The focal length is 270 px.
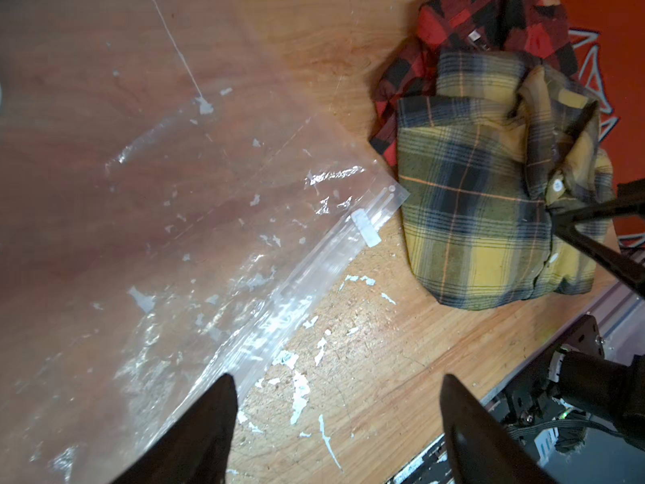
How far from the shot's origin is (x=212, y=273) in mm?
211

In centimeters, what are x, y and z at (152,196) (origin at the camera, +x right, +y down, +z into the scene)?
(-12.1, -3.1, 19.9)

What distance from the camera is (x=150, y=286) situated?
0.646 ft

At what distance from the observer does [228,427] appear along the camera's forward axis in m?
0.089

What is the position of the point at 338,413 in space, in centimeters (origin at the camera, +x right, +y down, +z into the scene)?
(1.5, 14.2, 24.2)

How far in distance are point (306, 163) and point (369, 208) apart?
72 millimetres

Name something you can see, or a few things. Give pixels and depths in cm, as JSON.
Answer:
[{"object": "red plaid shirt", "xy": [447, 24], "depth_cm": 25.6}]

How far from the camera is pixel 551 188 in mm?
280

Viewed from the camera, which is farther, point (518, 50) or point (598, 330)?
point (598, 330)

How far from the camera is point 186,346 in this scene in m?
0.203

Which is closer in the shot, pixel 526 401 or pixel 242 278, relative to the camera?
pixel 242 278

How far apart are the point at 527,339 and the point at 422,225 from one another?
0.220 meters

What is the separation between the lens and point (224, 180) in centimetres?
21.6

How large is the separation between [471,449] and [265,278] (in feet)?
0.574

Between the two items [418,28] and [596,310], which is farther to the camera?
[596,310]

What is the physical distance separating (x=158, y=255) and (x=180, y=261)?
1.5 cm

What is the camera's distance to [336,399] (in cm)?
24.2

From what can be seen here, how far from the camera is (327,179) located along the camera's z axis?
0.810ft
